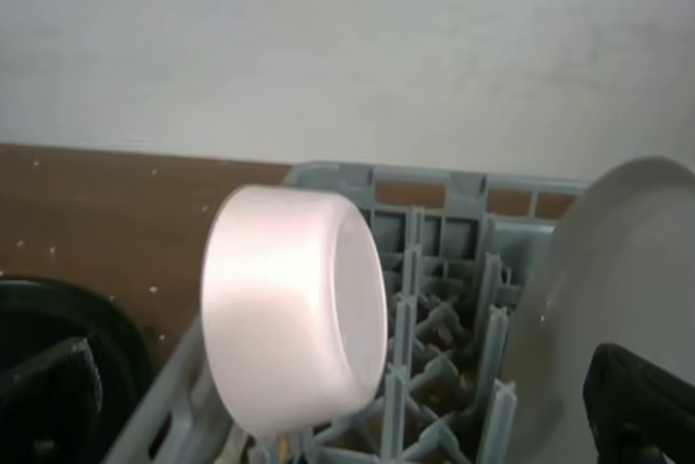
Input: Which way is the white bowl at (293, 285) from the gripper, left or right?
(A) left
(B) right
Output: A
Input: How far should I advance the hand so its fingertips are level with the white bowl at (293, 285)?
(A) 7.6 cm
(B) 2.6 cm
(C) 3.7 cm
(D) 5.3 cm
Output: A
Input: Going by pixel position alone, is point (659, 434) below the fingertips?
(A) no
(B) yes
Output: B
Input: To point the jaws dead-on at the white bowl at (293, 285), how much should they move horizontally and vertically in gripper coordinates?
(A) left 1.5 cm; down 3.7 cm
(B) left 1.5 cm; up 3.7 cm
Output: A
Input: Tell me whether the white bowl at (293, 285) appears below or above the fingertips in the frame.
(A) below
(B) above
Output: B
